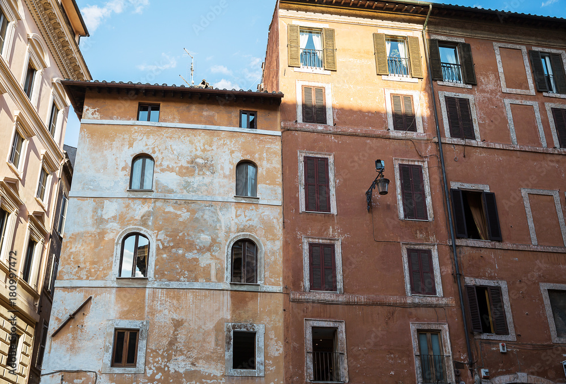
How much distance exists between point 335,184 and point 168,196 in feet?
19.2

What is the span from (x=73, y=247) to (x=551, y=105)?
19071mm

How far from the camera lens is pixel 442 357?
1855 cm

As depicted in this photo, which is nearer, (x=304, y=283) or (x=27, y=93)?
(x=304, y=283)

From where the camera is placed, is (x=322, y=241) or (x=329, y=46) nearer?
(x=322, y=241)

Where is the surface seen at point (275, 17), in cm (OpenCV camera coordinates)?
(-32, -726, 2402)

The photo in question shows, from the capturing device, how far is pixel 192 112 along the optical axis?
2111 centimetres

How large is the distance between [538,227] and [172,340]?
13527 mm

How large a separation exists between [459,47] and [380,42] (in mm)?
3467

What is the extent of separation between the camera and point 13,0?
22.1 m

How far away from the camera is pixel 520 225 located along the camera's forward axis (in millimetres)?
20906

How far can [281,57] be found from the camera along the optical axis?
887 inches

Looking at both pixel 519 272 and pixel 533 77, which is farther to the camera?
pixel 533 77

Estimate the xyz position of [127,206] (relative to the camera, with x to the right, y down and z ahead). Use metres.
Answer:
(-5.19, 0.48, 19.17)

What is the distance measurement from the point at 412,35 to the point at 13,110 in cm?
1610

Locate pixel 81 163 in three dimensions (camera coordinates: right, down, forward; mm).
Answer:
(-6902, -958, 19703)

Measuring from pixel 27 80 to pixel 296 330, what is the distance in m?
15.3

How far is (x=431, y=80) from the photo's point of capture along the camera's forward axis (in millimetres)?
22984

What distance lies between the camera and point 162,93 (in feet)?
69.1

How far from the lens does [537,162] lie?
22.2 meters

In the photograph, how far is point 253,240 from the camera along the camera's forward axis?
19281 millimetres
